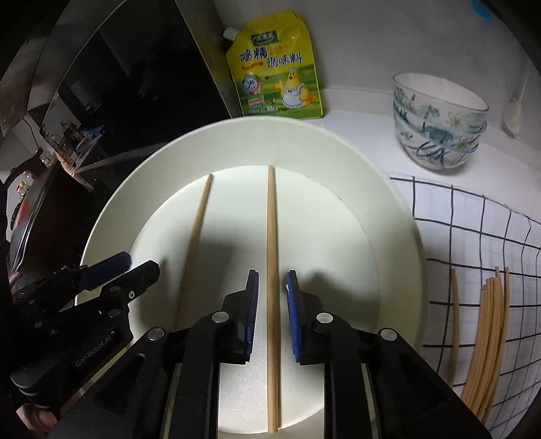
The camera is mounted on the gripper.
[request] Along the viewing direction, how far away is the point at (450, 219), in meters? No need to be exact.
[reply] roughly 0.15 m
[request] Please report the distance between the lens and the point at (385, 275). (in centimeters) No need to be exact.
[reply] roughly 12 cm
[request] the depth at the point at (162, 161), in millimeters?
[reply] roughly 198 mm
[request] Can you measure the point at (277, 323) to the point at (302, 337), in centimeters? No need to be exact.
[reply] roughly 7 cm
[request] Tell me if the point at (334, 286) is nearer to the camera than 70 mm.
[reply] no
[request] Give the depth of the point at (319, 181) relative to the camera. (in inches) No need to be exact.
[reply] roughly 7 in
